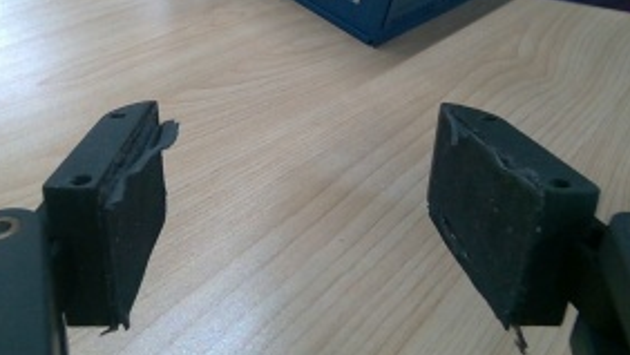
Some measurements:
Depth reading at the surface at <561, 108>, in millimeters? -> 340
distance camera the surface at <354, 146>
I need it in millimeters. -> 276
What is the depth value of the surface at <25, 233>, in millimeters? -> 69
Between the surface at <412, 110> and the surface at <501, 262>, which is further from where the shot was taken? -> surface at <412, 110>
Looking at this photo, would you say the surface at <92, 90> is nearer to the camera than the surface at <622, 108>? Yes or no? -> Yes.
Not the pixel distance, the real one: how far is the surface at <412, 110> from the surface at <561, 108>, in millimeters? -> 110
